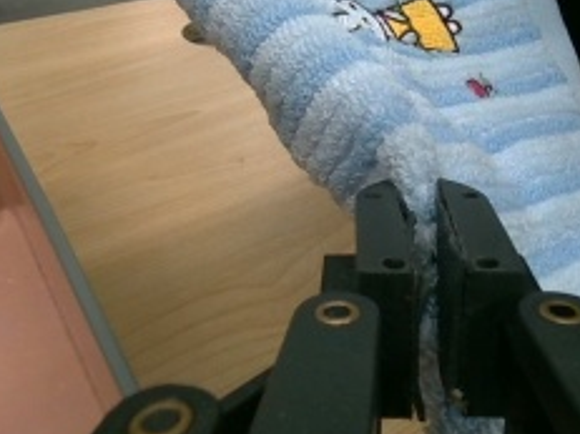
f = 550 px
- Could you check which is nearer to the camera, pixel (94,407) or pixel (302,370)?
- Pixel (302,370)
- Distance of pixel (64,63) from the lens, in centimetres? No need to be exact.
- 44 centimeters
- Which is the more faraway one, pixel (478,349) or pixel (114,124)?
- Pixel (114,124)
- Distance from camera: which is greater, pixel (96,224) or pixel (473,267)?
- Pixel (96,224)
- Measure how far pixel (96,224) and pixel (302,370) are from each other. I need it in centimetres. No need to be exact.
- 28 centimeters
